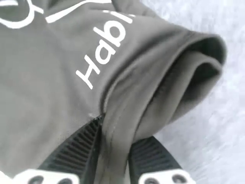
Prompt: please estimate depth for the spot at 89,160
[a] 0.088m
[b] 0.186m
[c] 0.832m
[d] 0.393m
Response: a

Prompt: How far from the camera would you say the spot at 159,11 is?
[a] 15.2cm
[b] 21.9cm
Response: a

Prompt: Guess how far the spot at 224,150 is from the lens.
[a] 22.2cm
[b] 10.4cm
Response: a

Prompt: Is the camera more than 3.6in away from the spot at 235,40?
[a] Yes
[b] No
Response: a

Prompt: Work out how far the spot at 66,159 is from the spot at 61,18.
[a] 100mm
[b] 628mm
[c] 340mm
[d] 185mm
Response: a

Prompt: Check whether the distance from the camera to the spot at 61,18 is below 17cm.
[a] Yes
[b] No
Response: a

